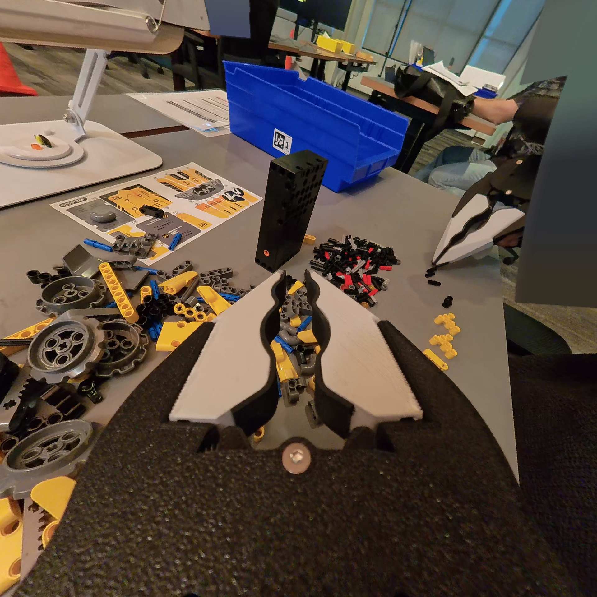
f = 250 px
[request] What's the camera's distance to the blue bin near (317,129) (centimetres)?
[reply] It's about 38.4 centimetres away.
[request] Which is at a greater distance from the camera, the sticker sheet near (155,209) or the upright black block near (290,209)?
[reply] The sticker sheet lies farther out.
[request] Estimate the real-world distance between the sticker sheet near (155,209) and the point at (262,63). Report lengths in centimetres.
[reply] Around 226.1 centimetres.
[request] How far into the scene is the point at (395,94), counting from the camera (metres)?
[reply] The camera is 1.323 metres from the point at (395,94).
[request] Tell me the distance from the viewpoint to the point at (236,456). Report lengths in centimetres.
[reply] It's 5.2 centimetres away.
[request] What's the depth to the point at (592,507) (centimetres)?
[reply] It's 15.6 centimetres away.
